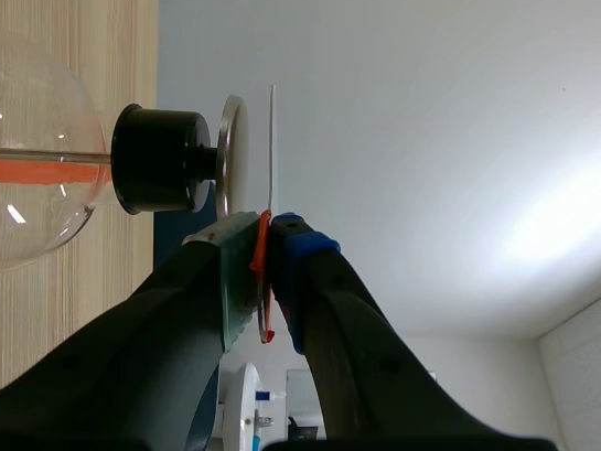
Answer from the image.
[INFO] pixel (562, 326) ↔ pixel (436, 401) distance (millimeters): 2855
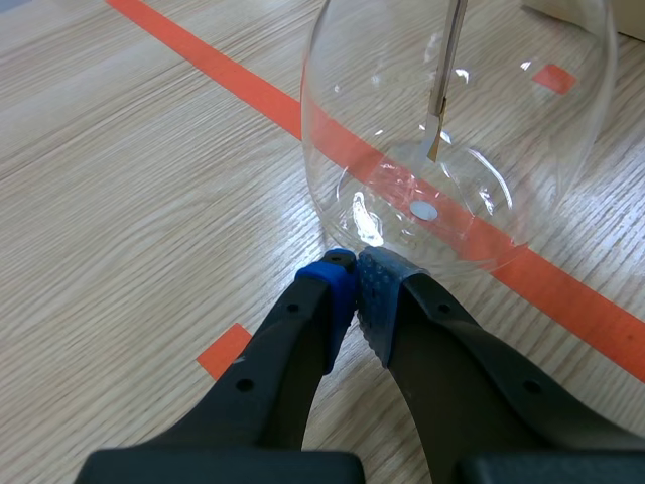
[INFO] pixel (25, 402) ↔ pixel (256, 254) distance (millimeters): 100
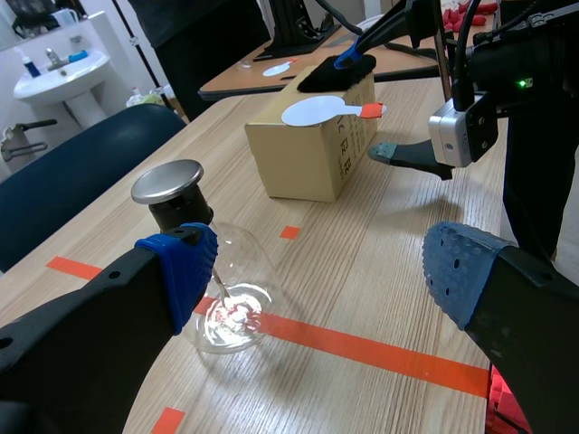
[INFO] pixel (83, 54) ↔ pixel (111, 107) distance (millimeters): 339
